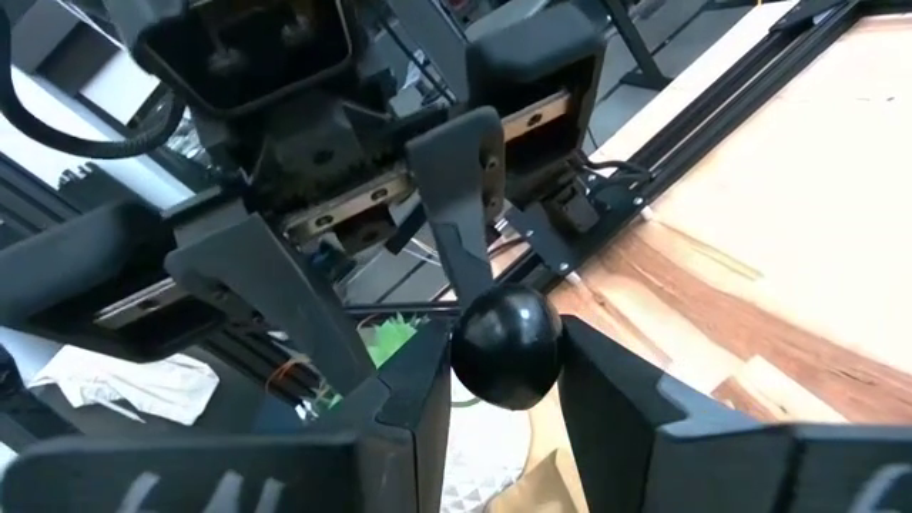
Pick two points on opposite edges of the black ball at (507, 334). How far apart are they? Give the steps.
True size ≈ 2.7 cm
Edges: (507, 284), (507, 408)
Size in pixels = 408 - 284 = 124 px
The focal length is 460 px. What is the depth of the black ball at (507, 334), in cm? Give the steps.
Depth = focal length · true size / size in pixels = 460 · 2.7 / 124 = 10.0 cm
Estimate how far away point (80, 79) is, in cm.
241.3
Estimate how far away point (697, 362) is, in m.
0.353
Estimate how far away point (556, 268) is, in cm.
51.3
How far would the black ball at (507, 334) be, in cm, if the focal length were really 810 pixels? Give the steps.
Depth = focal length · true size / size in pixels = 810 · 2.7 / 124 = 17.6 cm
